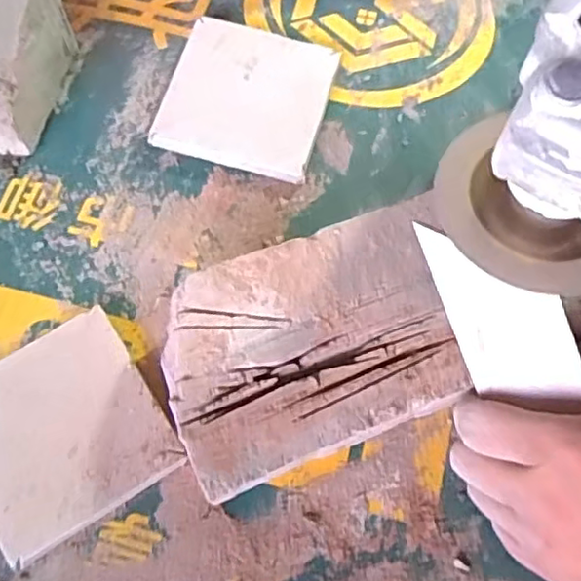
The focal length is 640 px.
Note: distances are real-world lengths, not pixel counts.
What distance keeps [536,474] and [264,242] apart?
0.195m

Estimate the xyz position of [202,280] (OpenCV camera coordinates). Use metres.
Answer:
(-0.044, -0.005, 0.318)

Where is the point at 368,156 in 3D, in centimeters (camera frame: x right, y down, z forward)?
(4.9, -8.4, 40.4)

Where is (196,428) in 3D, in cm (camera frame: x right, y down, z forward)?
(-4.3, 6.4, 29.1)

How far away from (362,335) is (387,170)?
0.438ft

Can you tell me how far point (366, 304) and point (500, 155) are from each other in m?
0.098

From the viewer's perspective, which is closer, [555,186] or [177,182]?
[555,186]

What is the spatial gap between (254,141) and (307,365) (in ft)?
0.523

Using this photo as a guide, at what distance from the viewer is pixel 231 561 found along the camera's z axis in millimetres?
311

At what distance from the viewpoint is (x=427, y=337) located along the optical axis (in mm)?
311

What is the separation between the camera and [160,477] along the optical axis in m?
0.322

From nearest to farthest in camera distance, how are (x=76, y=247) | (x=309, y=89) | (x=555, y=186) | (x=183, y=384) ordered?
(x=555, y=186) < (x=183, y=384) < (x=76, y=247) < (x=309, y=89)

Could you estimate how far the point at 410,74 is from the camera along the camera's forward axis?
1.403 ft

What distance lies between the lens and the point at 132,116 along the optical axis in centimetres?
40.8

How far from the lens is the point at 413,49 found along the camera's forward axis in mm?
434

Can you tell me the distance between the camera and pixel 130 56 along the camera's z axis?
426 millimetres

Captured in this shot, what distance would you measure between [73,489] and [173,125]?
0.723 feet

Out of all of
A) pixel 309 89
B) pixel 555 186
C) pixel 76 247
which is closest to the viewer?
pixel 555 186

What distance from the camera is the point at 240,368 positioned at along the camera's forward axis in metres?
0.302

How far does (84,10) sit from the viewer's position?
0.440 metres

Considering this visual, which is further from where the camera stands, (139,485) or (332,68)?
(332,68)

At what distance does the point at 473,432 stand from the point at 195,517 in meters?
0.144

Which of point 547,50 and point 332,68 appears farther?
point 332,68
